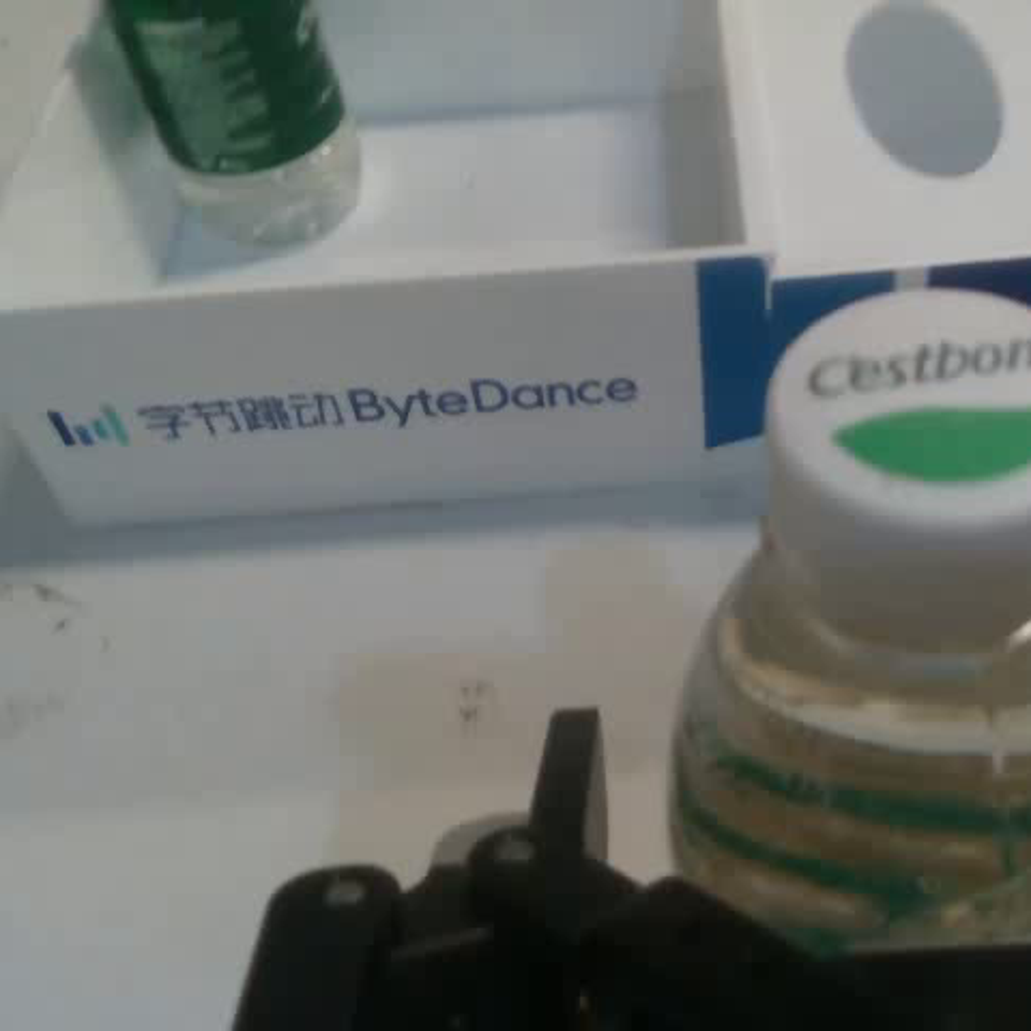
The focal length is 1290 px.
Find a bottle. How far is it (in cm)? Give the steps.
Location: (235, 80)
Edge pixels: (159, 136), (335, 79)
Size in pixels = √((335 − 159)² + (136 − 79)²) = 185 px
True size ≈ 5.8 cm
Distance from the camera = focal length × true size / size in pixels = 1290 × 5.8 / 185 = 40.4 cm
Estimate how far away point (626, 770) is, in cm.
31.0
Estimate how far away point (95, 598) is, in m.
0.35
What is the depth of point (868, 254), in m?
0.31
